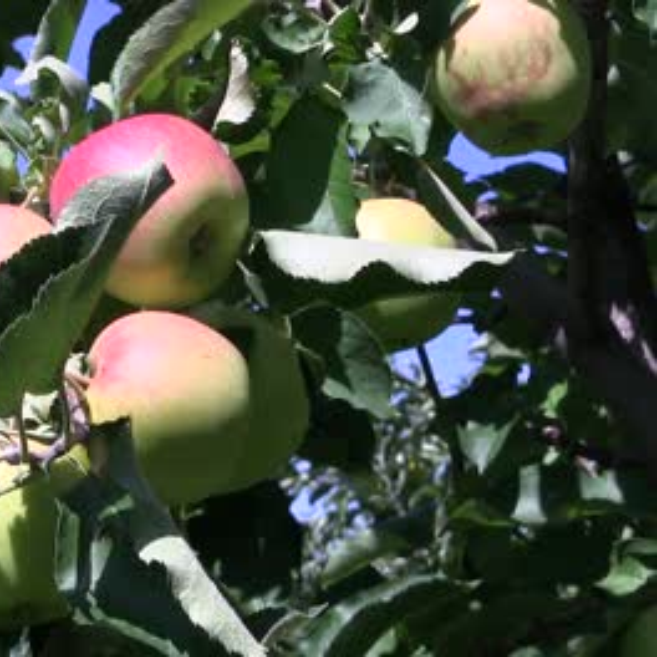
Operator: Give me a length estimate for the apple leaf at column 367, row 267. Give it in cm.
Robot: 9.5 cm.
